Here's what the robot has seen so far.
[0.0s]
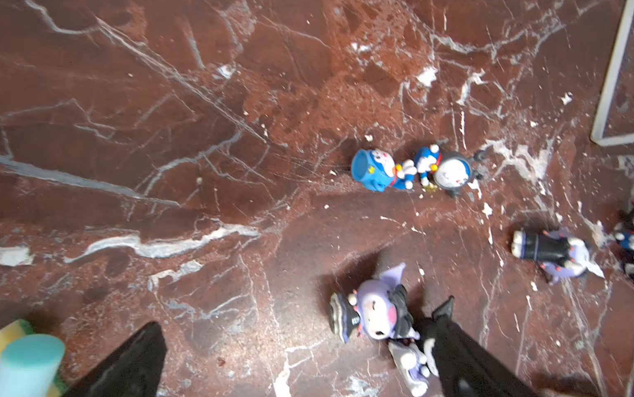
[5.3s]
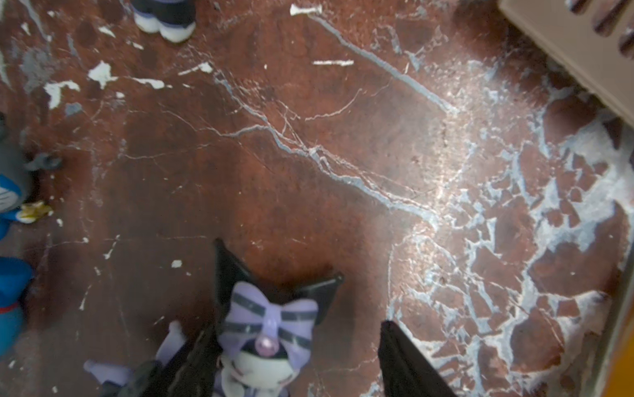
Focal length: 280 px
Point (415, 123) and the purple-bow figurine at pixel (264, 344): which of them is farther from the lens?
Point (415, 123)
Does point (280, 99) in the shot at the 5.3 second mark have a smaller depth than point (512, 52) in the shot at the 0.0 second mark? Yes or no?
Yes
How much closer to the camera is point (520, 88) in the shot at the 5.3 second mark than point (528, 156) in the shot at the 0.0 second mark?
17 cm
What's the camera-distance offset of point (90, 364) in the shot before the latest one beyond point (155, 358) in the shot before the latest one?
9 cm
